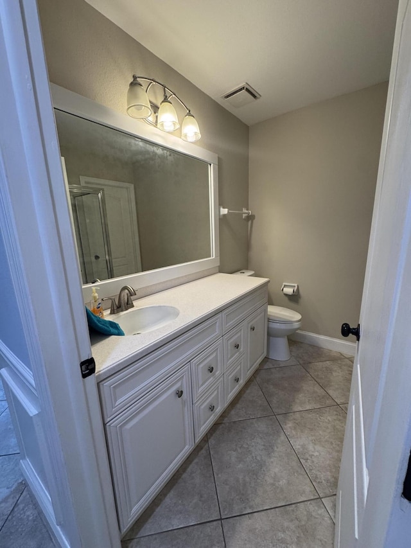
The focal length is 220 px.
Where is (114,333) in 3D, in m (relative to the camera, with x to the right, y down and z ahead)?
(-0.41, 0.27, 1.01)

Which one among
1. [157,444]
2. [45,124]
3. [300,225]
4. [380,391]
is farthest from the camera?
[300,225]

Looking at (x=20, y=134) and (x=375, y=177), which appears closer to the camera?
(x=20, y=134)

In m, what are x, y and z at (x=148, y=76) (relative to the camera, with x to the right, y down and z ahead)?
(-0.37, -1.28, 1.45)

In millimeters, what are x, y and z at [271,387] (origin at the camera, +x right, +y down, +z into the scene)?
(549, 948, 1862)

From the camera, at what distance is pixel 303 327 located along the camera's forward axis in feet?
8.32

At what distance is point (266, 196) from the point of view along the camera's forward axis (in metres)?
2.51

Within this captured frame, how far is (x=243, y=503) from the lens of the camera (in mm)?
1094

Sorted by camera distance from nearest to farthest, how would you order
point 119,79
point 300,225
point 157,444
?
point 157,444 → point 119,79 → point 300,225

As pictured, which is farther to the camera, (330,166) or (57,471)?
(330,166)

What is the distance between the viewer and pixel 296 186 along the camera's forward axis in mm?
2324

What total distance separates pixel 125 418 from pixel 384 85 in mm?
2898

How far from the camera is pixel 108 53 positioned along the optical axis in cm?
122

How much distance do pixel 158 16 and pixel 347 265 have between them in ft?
7.57

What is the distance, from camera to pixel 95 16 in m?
1.15

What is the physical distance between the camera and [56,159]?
552 millimetres

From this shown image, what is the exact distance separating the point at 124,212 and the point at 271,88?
5.36 ft

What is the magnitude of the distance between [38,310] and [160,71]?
1742mm

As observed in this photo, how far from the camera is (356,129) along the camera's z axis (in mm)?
1965

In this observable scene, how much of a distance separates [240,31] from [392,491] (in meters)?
2.03

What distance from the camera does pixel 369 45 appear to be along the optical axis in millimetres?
1466

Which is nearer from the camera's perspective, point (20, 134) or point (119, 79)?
point (20, 134)

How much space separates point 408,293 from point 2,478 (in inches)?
78.8
